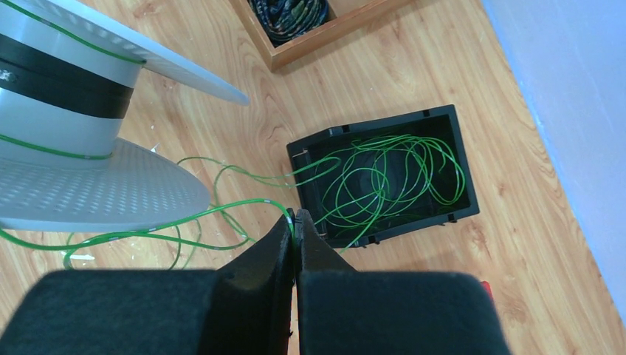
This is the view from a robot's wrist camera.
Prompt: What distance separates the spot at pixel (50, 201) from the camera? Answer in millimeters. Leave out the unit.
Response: 106

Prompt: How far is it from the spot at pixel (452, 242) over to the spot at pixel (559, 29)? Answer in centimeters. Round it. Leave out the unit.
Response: 28

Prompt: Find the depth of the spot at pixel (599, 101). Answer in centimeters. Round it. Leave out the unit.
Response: 36

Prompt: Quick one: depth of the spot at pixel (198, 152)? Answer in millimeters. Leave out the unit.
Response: 370

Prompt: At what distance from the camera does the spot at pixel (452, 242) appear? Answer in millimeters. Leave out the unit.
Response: 412

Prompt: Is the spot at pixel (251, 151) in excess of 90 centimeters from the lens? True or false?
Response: false

